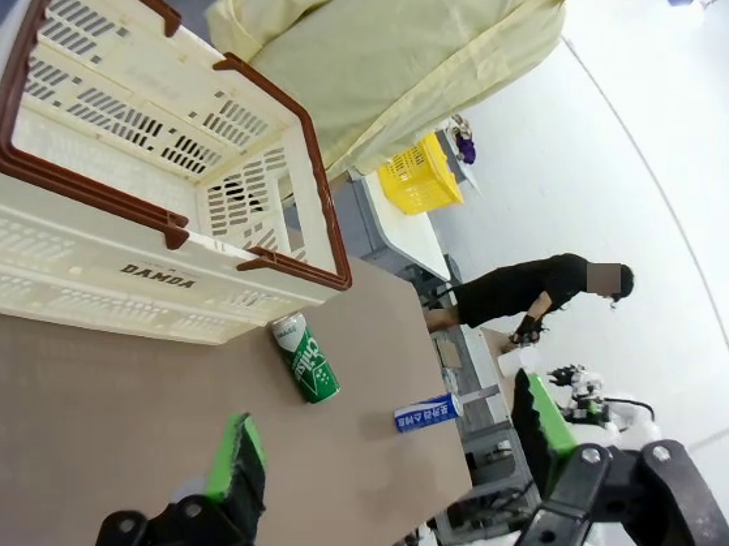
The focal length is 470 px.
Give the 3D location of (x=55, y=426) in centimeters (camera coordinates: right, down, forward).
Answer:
(-27.2, 13.7, 33.9)

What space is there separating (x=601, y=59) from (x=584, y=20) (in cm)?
53.6

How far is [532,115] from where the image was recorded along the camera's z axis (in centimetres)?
426.7

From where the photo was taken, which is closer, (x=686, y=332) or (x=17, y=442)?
(x=17, y=442)

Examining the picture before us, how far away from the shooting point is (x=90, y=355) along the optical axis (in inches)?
15.93

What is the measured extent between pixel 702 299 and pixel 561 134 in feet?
6.55

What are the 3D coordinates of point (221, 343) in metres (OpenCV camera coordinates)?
(-0.179, 0.088, 0.568)

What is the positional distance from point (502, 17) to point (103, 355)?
0.80 meters

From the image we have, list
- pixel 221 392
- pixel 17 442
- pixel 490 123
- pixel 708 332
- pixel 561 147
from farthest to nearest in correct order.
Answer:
1. pixel 490 123
2. pixel 561 147
3. pixel 708 332
4. pixel 221 392
5. pixel 17 442

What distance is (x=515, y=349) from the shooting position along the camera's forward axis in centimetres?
247.1

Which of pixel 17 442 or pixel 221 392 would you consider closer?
pixel 17 442

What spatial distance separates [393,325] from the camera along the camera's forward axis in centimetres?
108.1

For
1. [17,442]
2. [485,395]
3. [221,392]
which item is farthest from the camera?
[485,395]

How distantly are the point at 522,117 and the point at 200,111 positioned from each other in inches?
173.28

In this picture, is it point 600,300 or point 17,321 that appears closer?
point 17,321

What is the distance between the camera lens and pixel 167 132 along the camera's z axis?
1.765ft

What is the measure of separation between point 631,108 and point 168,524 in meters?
4.74

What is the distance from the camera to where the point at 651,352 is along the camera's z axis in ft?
11.10

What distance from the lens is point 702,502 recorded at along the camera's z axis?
0.07 metres

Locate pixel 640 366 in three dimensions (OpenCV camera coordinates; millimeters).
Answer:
(2299, 783, 3414)

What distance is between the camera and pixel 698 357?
316.0cm

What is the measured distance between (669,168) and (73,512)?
4.50 meters

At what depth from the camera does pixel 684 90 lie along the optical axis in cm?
346.8
